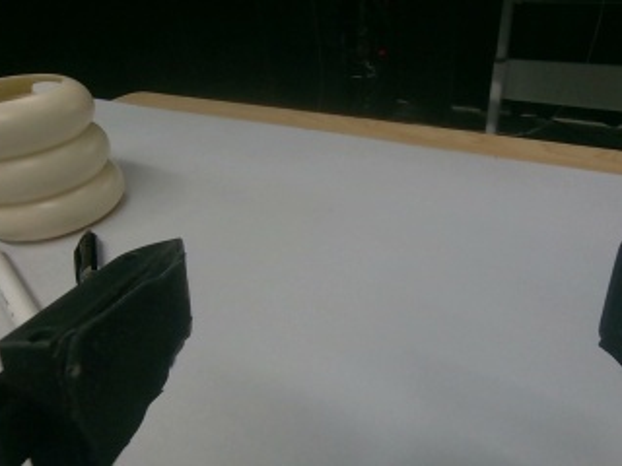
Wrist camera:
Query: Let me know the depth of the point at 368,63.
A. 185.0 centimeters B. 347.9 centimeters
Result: A
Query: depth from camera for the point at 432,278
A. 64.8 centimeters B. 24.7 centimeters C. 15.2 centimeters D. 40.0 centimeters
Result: B
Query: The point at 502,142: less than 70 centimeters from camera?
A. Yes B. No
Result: A
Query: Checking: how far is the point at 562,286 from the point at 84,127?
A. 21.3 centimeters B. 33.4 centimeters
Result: B
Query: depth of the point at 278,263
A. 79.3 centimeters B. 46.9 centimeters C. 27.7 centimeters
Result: C
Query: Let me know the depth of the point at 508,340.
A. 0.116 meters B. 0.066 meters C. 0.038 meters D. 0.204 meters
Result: D
